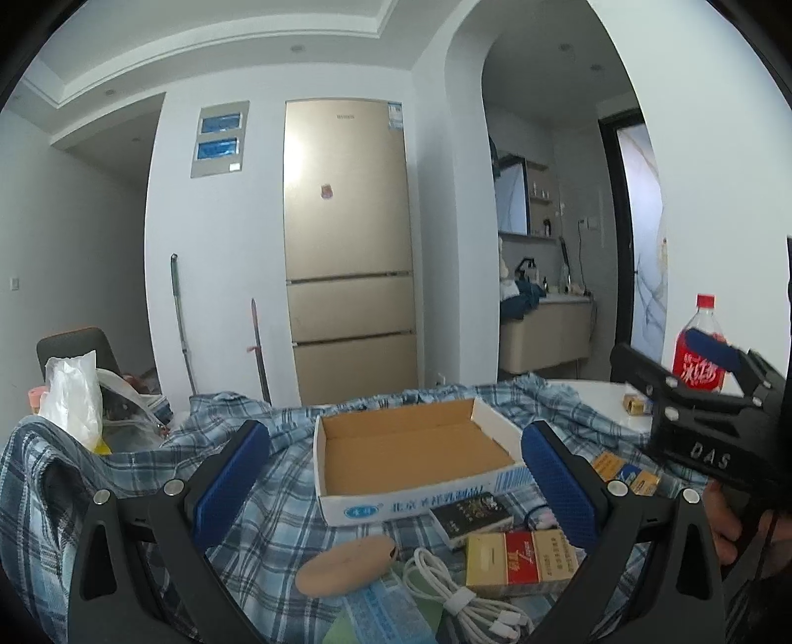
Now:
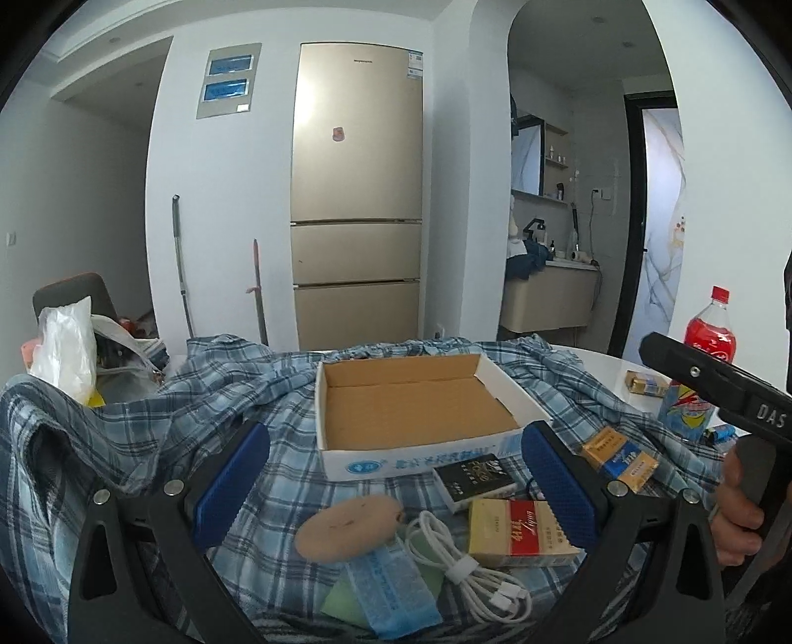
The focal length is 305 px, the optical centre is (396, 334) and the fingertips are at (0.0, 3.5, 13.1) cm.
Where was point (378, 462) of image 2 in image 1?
[376, 506]
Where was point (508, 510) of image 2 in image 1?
[505, 543]
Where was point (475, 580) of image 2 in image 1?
[474, 610]
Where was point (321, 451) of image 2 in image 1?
[319, 498]
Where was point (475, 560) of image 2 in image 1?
[473, 591]
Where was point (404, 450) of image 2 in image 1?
[400, 493]
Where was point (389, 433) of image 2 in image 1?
[386, 478]
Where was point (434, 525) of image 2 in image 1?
[429, 560]
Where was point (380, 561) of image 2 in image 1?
[377, 595]
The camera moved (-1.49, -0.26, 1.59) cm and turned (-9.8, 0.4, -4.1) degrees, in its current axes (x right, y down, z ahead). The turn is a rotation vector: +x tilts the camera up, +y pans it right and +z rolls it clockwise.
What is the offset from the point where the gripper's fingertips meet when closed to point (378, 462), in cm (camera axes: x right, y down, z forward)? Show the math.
Same point in image 1: (376, 506)
Lens distortion: too large to triangulate
Depth: about 25.1 cm
Right of the camera: about -1.5 cm
Down from the camera: about 11.3 cm
Offset = (right, down, depth) - fingertips = (-1.5, 11.3, 25.1) - (0.0, 3.5, 13.1) = (-1.5, 7.8, 12.0) cm
Would closing now pinch that exact spot? no
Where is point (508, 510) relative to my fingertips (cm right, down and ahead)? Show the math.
Same point in image 1: (505, 543)
Lens distortion: too large to triangulate
Depth: about 19.9 cm
Right of the camera: about 8.9 cm
Down from the camera: about 13.9 cm
Offset = (right, down, depth) - fingertips = (8.9, 13.9, 19.9) - (0.0, 3.5, 13.1) = (8.9, 10.4, 6.8) cm
Would closing now pinch that exact spot? no
